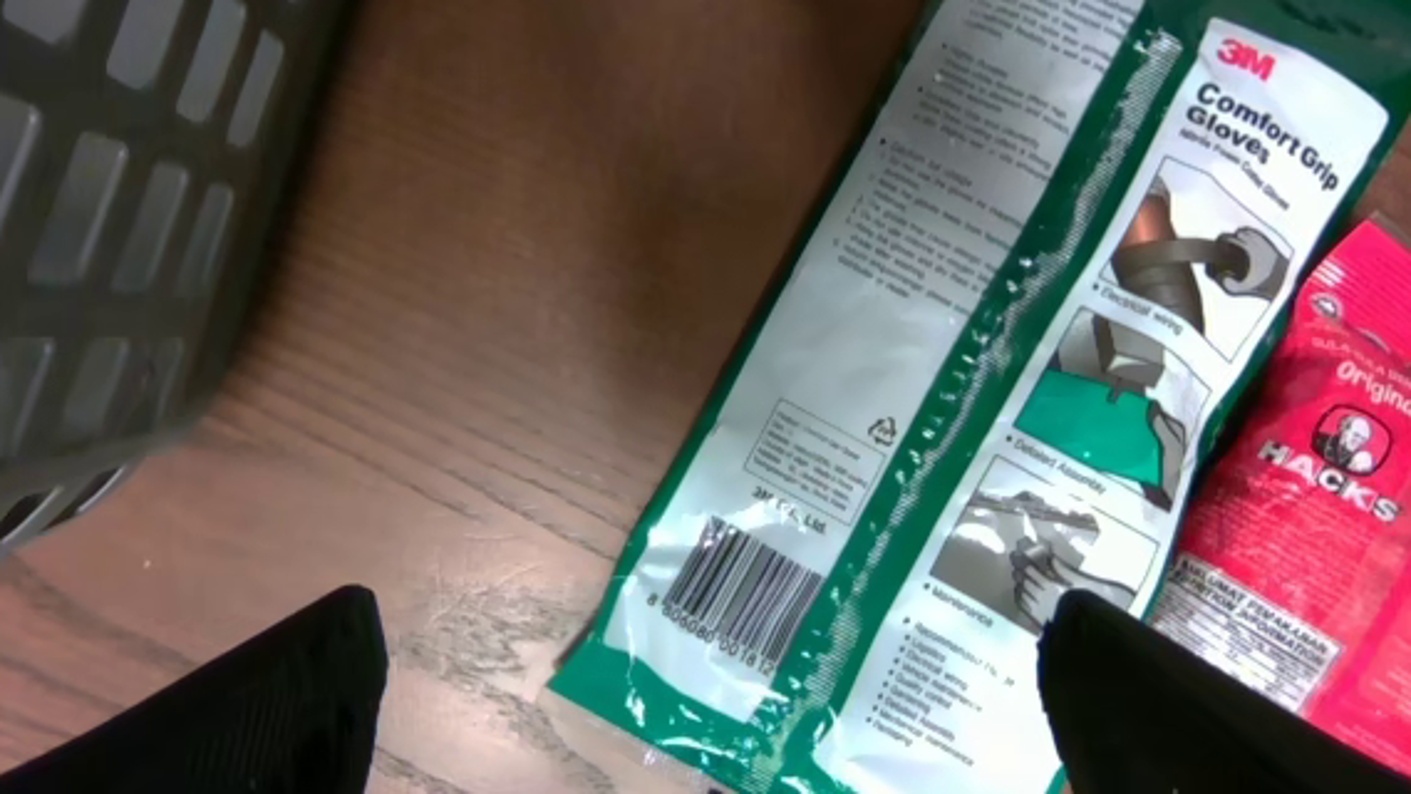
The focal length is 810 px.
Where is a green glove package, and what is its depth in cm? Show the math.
Location: (1161, 75)
Endpoints: (798, 240), (1198, 455)
Span in pixels = √((1198 − 798)² + (455 − 240)²) = 454 px
Real span ≈ 12.6 cm
Distance = focal length × real span ÷ span in pixels = 810 × 12.6 ÷ 454 = 22.5 cm
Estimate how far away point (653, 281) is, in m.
0.23
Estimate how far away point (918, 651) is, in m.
0.22
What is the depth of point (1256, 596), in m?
0.21
